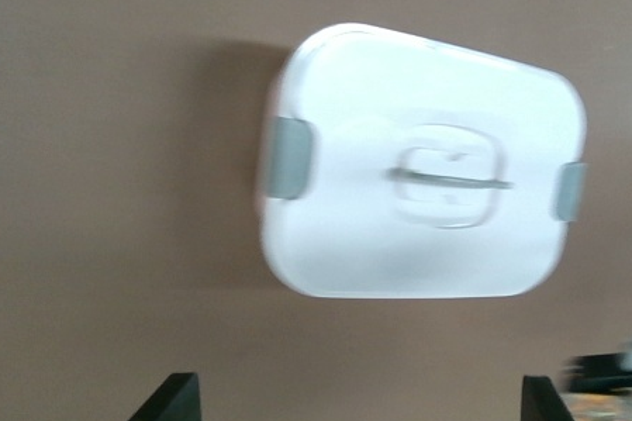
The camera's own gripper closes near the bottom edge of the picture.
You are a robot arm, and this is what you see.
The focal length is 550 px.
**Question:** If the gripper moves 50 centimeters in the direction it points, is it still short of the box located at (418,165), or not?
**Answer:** No

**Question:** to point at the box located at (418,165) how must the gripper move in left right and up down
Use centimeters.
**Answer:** 3.2 centimeters right; 6.3 centimeters up

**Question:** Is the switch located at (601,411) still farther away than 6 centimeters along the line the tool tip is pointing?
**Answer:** Yes

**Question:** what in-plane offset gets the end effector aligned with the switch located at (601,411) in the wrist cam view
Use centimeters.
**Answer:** 12.5 centimeters right; 6.7 centimeters down

